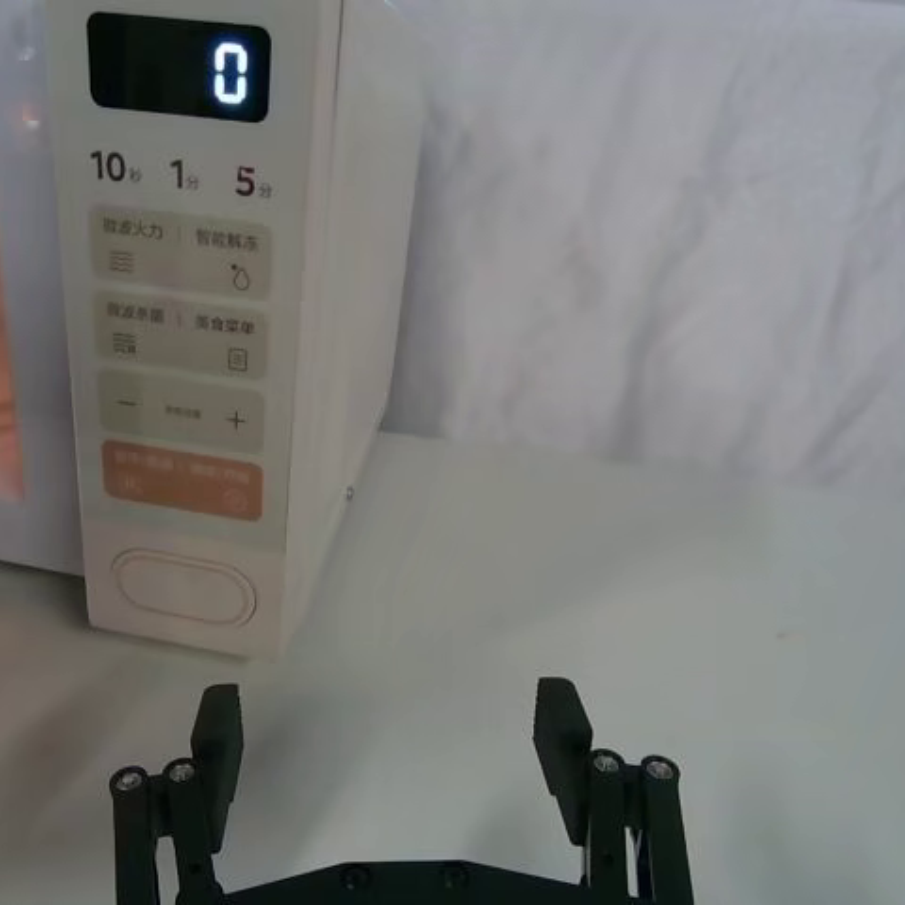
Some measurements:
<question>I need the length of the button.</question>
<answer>Approximately 5.5 centimetres.</answer>
